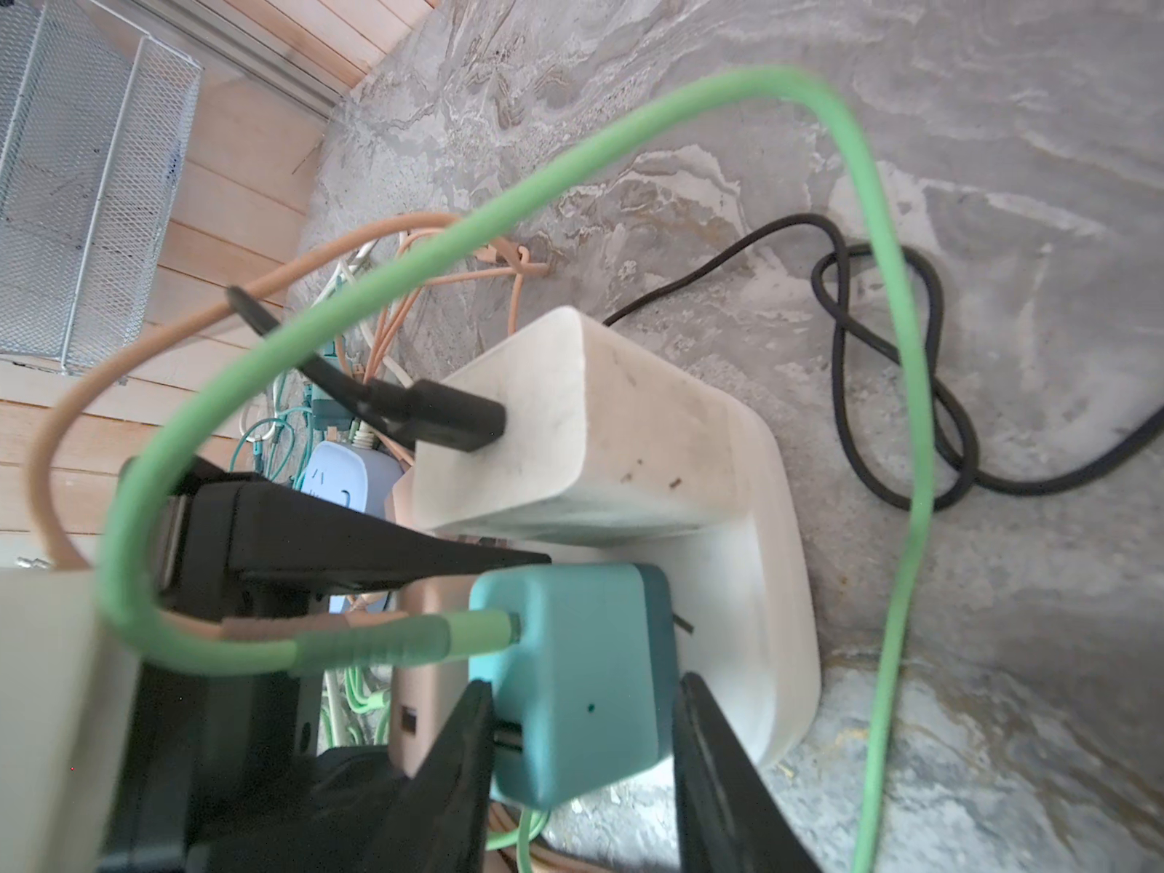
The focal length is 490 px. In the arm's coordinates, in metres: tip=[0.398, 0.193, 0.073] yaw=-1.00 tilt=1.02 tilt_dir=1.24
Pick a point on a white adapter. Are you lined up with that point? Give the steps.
White adapter: at (572, 423)
Where the gripper would land, going straight down: (568, 706)
Gap right in the picture ≈ 0.023 m
Gap up in the picture ≈ 0.045 m
Picture right, in the arm's axes = (cos(yaw), sin(yaw)) = (cos(-1.00), sin(-1.00)) = (0.540, -0.841)
Picture up, in the arm's axes = (-sin(yaw), cos(yaw)) = (0.841, 0.540)
Move = gap right * picture right + gap up * picture up = 0.023 * (0.540, -0.841) + 0.045 * (0.841, 0.540) = (0.050, 0.005) m
Target = tip + move = (0.398, 0.193) + (0.050, 0.005) = (0.448, 0.198) m
Distance to move = sqrt(0.050^2 + 0.005^2) = 0.050 m
Lined up (within 0.02 m)? 0.050 >= 0.02, so no
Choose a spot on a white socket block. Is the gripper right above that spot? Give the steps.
White socket block: at (762, 604)
Where the gripper would land, going straight down: (568, 706)
Gap right in the picture ≈ 0.024 m
Gap up in the picture ≈ 0.017 m
Picture right, in the arm's axes = (cos(yaw), sin(yaw)) = (cos(-1.00), sin(-1.00)) = (0.540, -0.841)
Picture up, in the arm's axes = (-sin(yaw), cos(yaw)) = (0.841, 0.540)
Move = gap right * picture right + gap up * picture up = 0.024 * (0.540, -0.841) + 0.017 * (0.841, 0.540) = (0.027, -0.011) m
Target = tip + move = (0.398, 0.193) + (0.027, -0.011) = (0.425, 0.182) m
Distance to move = sqrt(0.027^2 + (-0.011)^2) = 0.029 m
Lined up (within 0.02 m)? 0.029 >= 0.02, so no
